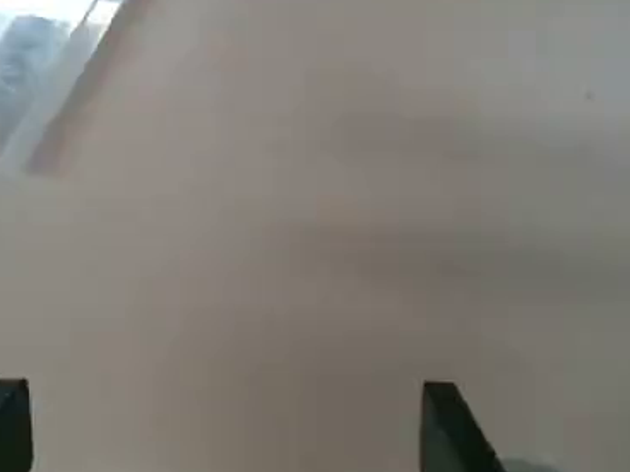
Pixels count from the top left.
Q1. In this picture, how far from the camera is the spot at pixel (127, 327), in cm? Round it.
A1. 54 centimeters

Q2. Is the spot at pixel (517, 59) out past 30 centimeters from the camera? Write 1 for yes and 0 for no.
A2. 1

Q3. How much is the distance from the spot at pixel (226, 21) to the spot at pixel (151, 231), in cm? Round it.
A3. 17 centimeters

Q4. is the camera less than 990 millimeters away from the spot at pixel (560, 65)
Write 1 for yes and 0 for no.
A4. 1

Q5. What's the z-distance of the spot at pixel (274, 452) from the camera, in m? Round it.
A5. 0.57 meters

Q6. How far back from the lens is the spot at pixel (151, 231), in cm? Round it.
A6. 52 centimeters

